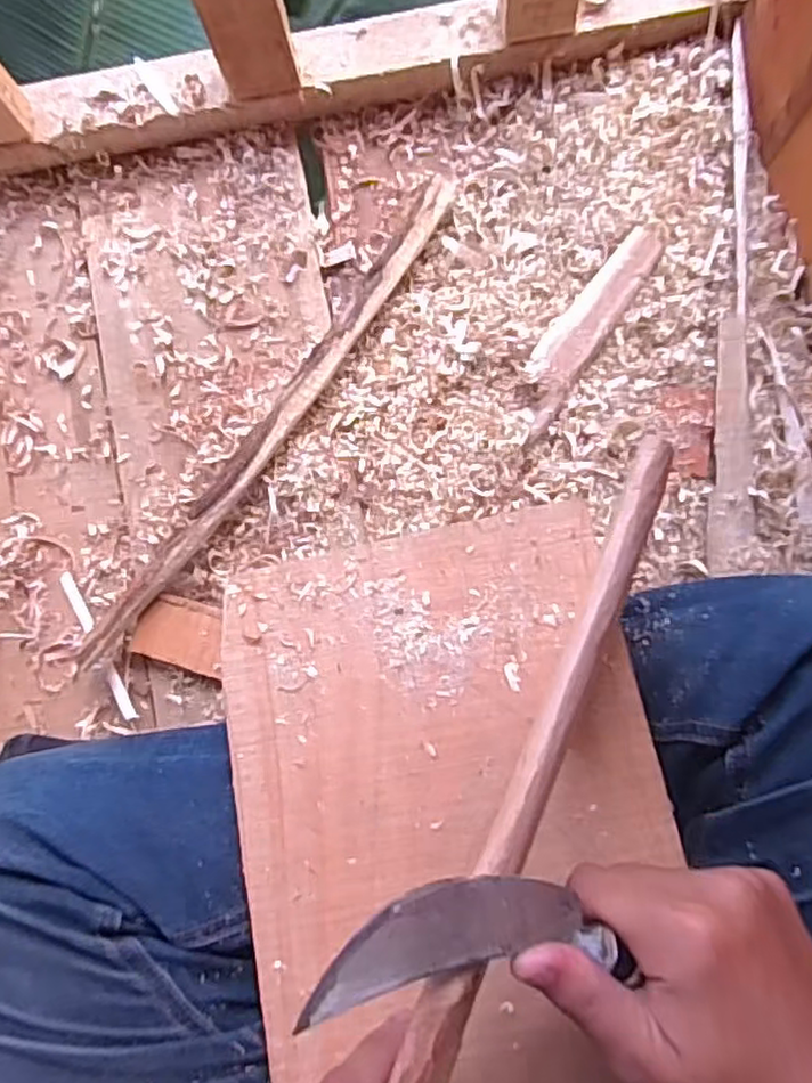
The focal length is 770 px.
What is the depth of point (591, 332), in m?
0.546
